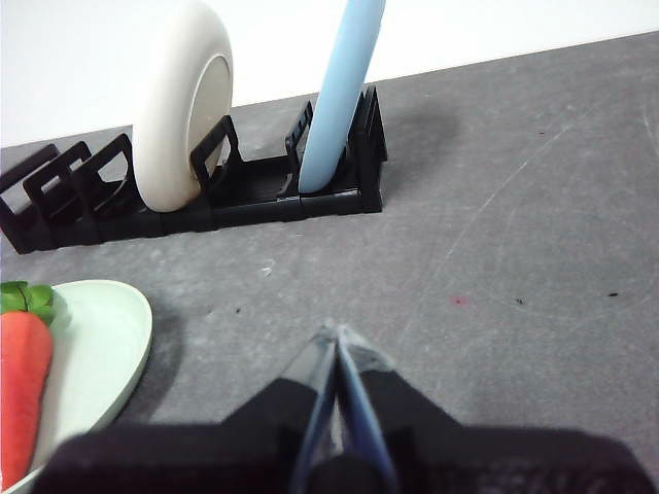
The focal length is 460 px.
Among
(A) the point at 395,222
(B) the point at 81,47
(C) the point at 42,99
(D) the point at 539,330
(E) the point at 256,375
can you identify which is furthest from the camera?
(C) the point at 42,99

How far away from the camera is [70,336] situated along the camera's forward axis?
36.1 centimetres

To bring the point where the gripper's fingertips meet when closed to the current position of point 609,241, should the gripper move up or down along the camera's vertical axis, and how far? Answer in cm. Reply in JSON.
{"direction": "up", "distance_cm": 2.9}

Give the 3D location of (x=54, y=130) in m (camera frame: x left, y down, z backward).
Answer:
(0.516, -0.210, -0.848)

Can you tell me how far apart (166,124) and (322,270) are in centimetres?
16.7

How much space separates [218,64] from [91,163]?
0.164 m

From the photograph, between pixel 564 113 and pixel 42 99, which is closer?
pixel 564 113

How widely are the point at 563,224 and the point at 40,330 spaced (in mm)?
384

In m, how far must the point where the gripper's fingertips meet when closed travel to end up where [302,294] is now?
0.209

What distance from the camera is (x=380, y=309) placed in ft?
1.017

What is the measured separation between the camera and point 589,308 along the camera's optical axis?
0.271 meters

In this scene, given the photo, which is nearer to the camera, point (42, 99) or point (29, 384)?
point (29, 384)

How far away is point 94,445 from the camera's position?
0.054m

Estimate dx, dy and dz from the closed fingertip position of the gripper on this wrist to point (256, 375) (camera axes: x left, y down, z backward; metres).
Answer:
(0.050, 0.055, -0.154)

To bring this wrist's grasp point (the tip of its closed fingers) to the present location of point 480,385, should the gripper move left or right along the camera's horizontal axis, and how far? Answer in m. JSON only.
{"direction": "right", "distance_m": 0.075}

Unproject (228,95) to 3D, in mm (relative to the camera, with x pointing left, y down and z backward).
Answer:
(112, -154, -477)

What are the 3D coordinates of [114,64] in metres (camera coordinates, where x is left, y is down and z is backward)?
(0.365, -0.297, -0.764)

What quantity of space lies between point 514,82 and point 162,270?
18.84 inches

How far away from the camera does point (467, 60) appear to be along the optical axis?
0.690 metres

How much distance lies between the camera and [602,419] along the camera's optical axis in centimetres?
21.7

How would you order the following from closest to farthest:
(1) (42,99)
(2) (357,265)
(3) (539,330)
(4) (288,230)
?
(3) (539,330) < (2) (357,265) < (4) (288,230) < (1) (42,99)

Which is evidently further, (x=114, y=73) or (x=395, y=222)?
(x=114, y=73)

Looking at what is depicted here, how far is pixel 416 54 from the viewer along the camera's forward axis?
69.5cm

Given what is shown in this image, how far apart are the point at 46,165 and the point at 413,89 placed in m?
0.466

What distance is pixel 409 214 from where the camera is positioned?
0.397 meters

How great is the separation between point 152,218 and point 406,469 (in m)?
0.438

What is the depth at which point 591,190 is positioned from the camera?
1.197ft
